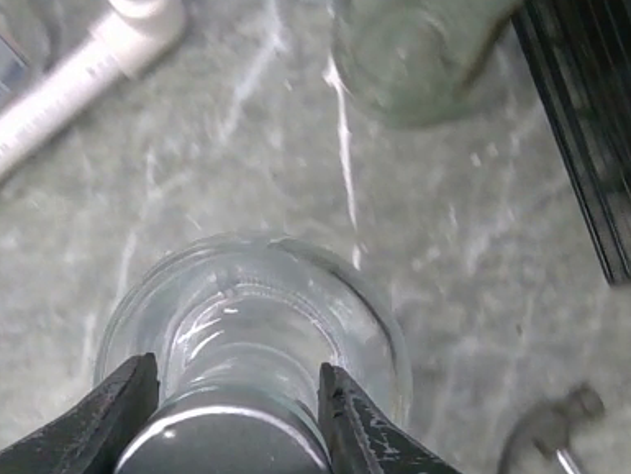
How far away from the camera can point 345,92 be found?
403 mm

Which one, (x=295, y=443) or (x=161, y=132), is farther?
(x=161, y=132)

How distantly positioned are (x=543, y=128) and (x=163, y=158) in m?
0.209

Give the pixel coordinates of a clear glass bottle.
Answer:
(251, 315)

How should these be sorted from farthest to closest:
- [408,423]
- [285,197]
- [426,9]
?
[285,197] → [408,423] → [426,9]

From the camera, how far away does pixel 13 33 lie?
0.357 m

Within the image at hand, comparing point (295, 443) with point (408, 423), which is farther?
point (408, 423)

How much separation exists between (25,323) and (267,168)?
159mm

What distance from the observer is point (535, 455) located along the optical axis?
0.362 metres

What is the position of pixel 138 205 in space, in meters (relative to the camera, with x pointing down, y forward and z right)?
(-0.017, 0.392, -0.099)

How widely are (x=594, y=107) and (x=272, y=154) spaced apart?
0.169 m

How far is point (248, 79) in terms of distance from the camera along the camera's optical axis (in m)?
0.405

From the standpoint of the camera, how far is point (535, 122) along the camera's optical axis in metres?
0.399

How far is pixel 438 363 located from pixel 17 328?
230mm

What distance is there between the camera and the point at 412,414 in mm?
365

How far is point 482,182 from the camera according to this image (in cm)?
39.2

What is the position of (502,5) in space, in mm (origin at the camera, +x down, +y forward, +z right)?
(-89, 287, 72)

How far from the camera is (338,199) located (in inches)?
15.40
